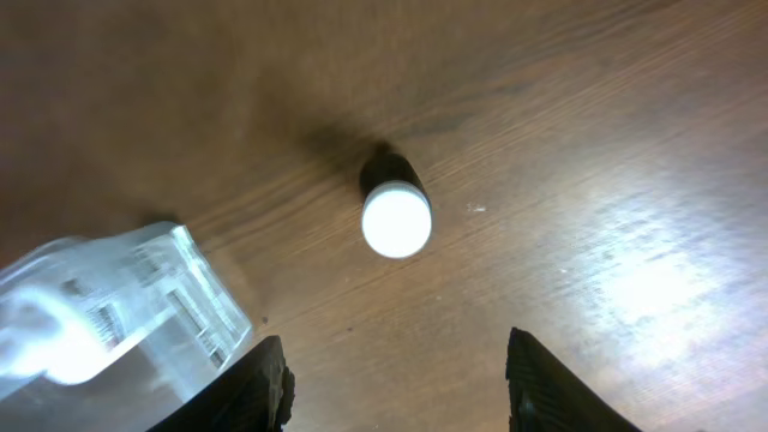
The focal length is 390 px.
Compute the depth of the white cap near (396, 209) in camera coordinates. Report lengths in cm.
The depth is 16.4 centimeters.

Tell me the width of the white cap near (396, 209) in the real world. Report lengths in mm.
Approximately 29 millimeters.

